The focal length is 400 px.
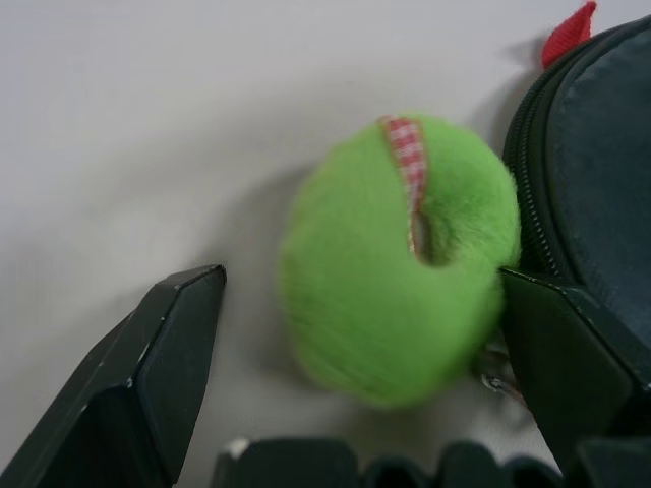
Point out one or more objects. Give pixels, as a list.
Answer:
- green ring [396,254]

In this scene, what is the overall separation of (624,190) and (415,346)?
0.272 feet

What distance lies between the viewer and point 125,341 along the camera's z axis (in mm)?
65

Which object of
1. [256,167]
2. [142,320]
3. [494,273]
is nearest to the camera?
[142,320]

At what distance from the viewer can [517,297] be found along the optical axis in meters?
0.091

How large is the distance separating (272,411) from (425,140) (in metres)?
0.074

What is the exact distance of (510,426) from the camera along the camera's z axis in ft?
0.323

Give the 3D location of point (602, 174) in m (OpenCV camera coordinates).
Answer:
(0.079, -0.020, 0.113)

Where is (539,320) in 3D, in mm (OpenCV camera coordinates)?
(43, 15, 79)

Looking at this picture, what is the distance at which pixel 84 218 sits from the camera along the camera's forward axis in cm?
10.8

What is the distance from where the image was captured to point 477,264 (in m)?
0.094

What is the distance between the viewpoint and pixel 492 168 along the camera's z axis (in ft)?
0.322

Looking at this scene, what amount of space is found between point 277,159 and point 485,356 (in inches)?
3.12

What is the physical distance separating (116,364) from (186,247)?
0.051 metres

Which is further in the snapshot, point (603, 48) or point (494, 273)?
point (603, 48)

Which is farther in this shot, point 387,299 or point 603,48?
point 603,48

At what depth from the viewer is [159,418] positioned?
0.063m

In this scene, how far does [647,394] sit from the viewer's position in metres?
0.058
